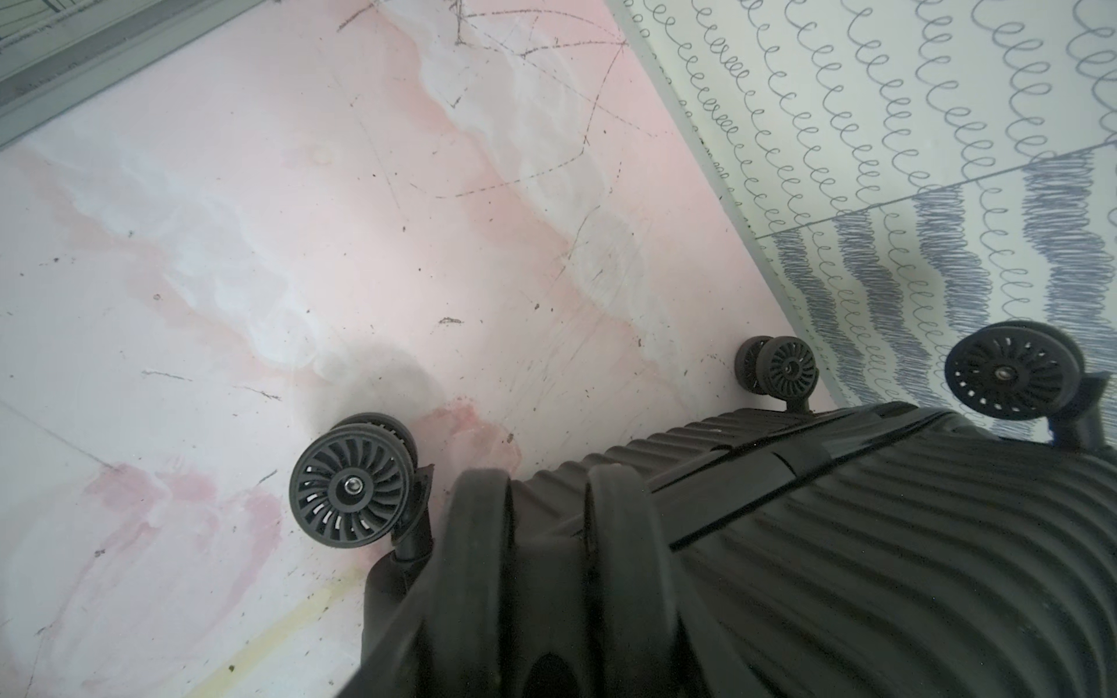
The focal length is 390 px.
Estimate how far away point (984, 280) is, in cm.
31.5
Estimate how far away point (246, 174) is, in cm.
19.3
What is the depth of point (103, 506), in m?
0.17
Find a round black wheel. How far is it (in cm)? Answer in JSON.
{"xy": [351, 478], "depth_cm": 17.4}
